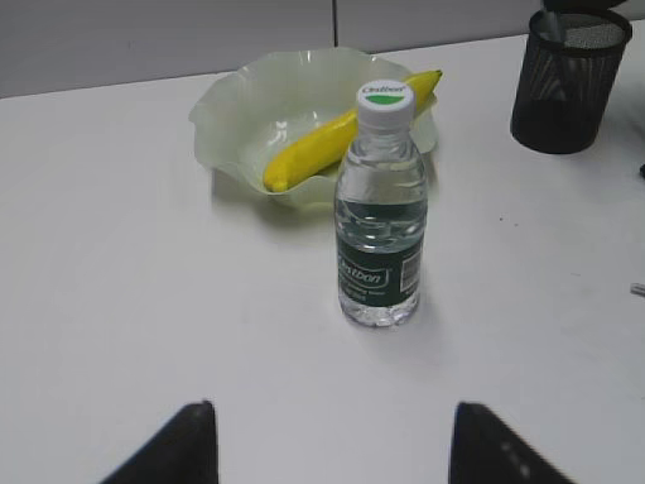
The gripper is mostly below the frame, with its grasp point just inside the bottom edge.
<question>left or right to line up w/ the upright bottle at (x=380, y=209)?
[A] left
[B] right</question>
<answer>B</answer>
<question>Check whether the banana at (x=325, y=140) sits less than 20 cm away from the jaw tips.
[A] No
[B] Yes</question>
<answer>A</answer>
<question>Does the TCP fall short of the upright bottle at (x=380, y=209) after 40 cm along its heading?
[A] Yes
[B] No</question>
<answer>B</answer>
